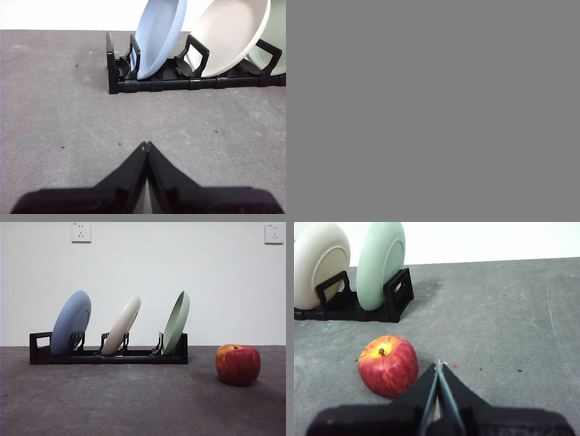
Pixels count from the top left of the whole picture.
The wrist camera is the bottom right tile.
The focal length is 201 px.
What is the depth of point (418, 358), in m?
0.318
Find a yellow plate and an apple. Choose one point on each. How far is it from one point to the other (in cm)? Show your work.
Yellow plate: at (318, 264), depth ≈ 38.5 cm
Apple: at (388, 365), depth ≈ 22.3 cm
Gap across the image ≈ 23.9 cm
Depth gap = 38.5 − 22.3 = 16.2 cm
Total distance = √(gap across the image² + depth gap²) = √(23.9² + 16.2²) = 28.9 cm
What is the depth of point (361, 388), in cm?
27.6
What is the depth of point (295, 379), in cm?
30.0
